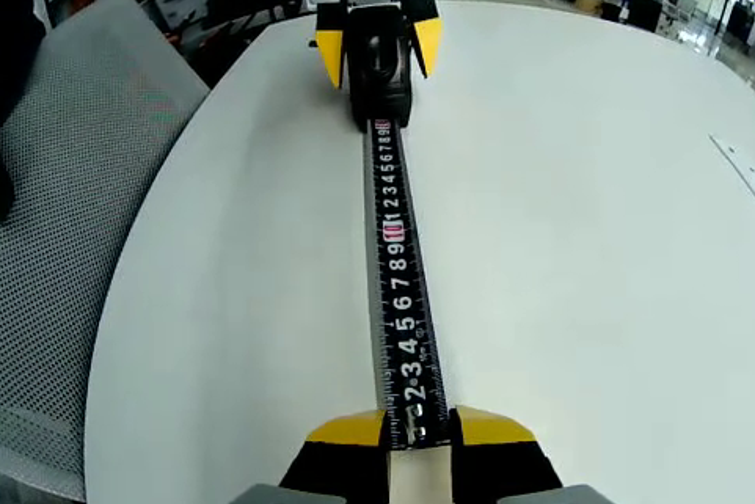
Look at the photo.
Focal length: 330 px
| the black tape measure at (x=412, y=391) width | 2.3 cm. |
